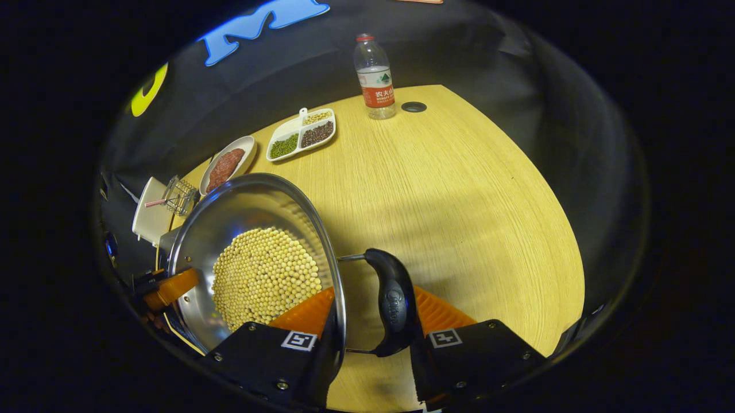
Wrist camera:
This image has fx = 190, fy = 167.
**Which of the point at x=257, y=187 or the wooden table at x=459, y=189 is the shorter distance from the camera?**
Closer: the point at x=257, y=187

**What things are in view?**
Metal container of beans, plastic bottle, divided dish, oval dish, wire basket, table, gripper

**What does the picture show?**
A gripper is at the black handle of a metal pan-like container holding round, pale yellow beans, over a wooden table with a bottle and dishes of food on it.

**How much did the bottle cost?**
Can't tell from the photo

